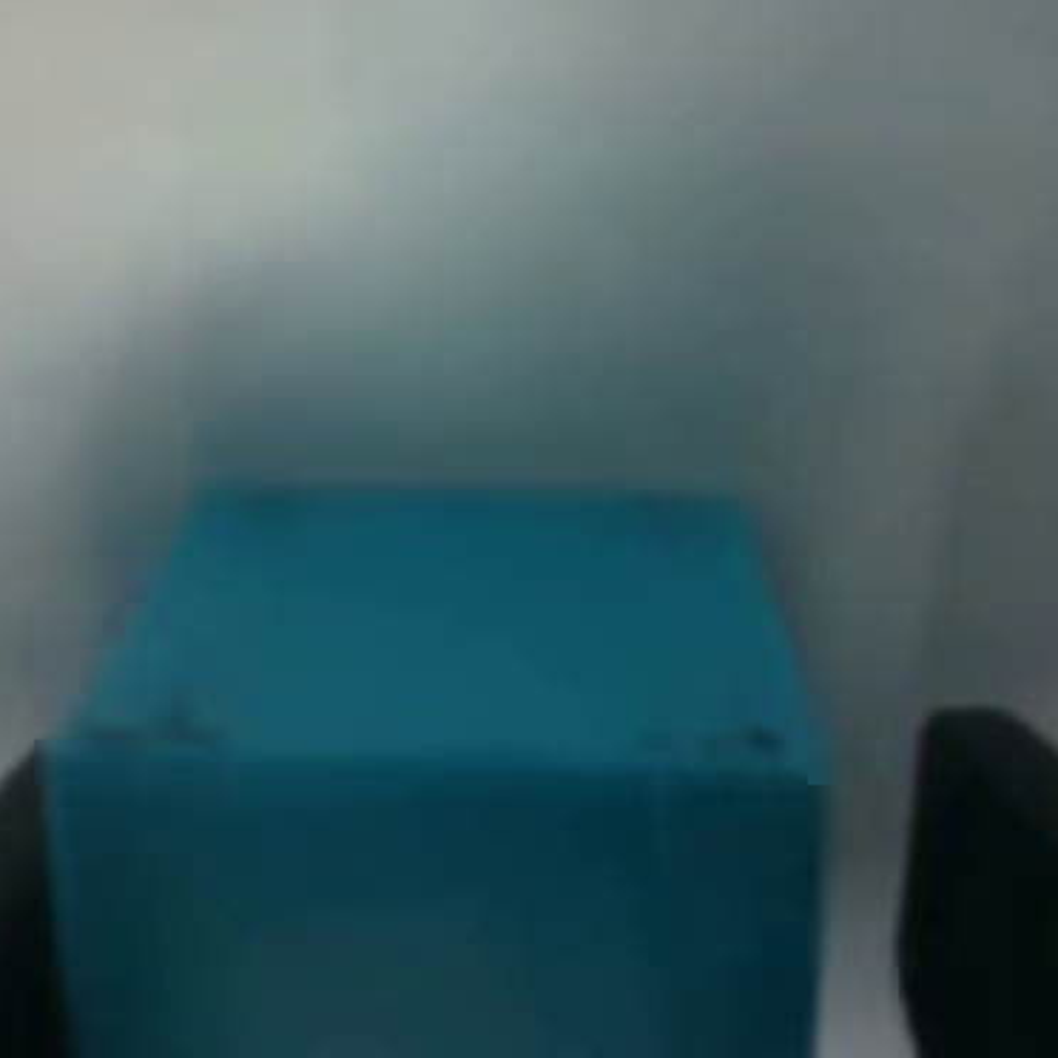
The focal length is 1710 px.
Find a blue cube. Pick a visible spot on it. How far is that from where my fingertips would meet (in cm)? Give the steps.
Where the fingertips would meet: pixel (504, 826), depth ≈ 12.0 cm
Blue cube: pixel (445, 775), depth ≈ 9.0 cm
Ahead = object depth - fingertip depth = 9.0 - 12.0 = -3.0 cm
Right of the fingertips ≈ -0.4 cm
Down from the fingertips ≈ -1.0 cm
Distance = √(ahead² + right² + down²) = √((-3.0)² + (-0.4)² + (-1.0)²) = 3.2 cm
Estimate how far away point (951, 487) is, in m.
0.120
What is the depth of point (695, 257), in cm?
11.6
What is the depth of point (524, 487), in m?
0.122
